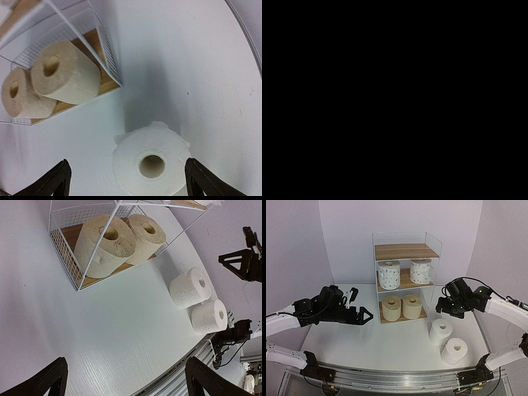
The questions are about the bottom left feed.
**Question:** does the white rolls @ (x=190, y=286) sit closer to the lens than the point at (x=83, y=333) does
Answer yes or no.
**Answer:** no

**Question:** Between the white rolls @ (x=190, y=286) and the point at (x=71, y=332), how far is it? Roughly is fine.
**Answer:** ~34cm

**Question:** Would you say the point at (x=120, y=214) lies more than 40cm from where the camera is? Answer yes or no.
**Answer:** yes

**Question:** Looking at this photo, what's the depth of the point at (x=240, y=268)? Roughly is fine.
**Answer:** ~24cm

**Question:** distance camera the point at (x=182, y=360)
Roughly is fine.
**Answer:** ~39cm

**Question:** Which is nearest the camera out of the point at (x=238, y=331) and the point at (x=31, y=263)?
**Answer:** the point at (x=31, y=263)

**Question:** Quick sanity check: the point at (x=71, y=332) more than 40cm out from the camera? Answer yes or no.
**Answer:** no

